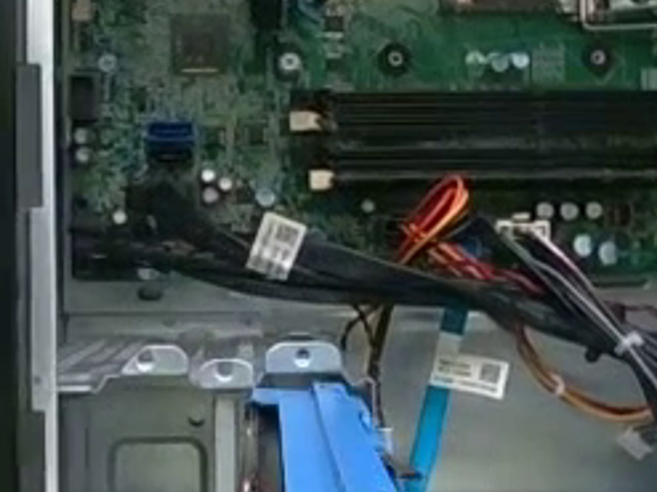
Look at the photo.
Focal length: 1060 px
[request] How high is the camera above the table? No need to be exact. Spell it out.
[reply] Forty centimetres
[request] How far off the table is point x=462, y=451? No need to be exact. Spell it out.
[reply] Zero centimetres
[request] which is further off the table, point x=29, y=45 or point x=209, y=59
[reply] Point x=29, y=45
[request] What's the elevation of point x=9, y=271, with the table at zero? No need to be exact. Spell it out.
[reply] Seventeen centimetres
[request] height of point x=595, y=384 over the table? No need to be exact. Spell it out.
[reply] Zero centimetres
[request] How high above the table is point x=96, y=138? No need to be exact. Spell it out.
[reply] Two centimetres
